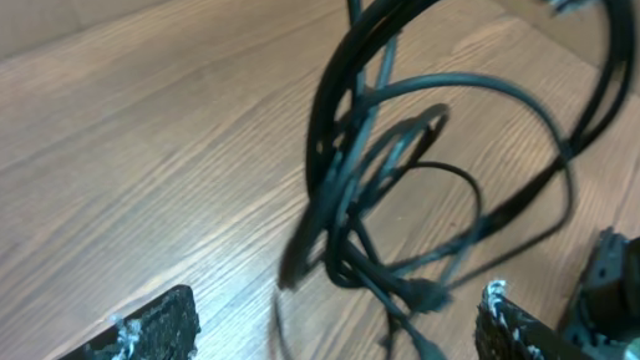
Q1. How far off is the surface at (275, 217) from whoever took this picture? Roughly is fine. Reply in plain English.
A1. Around 49 centimeters.

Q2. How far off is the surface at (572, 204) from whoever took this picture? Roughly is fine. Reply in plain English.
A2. Around 59 centimeters.

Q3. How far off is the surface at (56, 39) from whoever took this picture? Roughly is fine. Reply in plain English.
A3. Around 58 centimeters.

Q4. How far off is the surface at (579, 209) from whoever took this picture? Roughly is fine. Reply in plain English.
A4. Around 59 centimeters.

